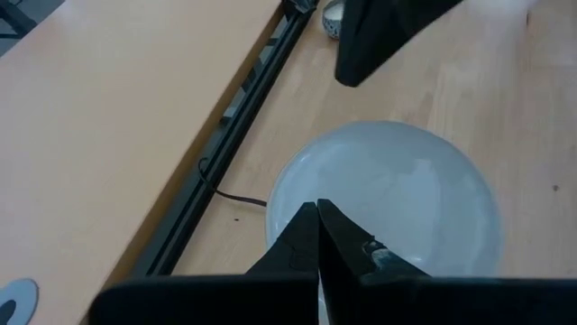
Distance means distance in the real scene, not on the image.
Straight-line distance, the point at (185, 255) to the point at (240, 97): 21.8 cm.
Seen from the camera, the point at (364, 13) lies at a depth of 13.7 cm.
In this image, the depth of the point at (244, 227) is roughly 32.2 cm.
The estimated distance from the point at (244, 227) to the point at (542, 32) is 42.7 cm.
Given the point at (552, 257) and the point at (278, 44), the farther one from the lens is the point at (278, 44).
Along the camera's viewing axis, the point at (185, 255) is 32.3 cm out.
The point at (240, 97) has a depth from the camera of 41.1 cm.
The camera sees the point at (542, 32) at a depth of 35.4 cm.
